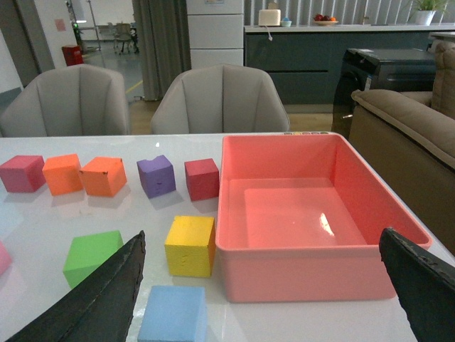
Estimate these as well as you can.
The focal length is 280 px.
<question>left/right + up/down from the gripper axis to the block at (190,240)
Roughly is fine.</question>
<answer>left 0.06 meters and down 0.20 meters</answer>
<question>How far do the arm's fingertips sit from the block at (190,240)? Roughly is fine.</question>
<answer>0.29 meters</answer>
